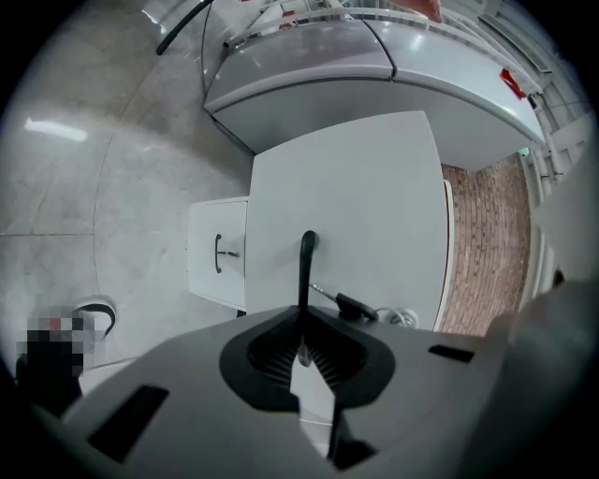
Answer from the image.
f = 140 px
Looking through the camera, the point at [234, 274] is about fifteen inches away.
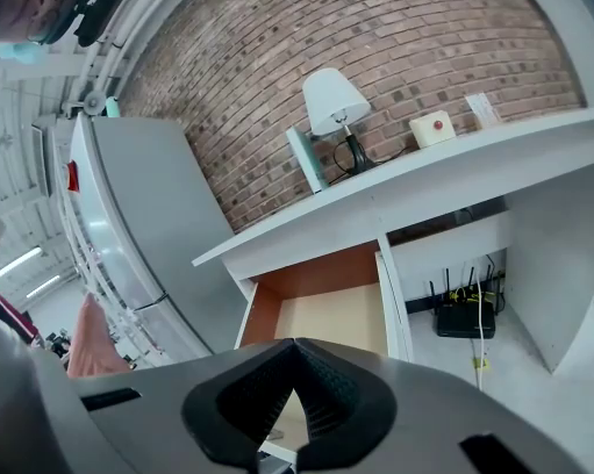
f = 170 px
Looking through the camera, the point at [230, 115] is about twenty-nine inches away.
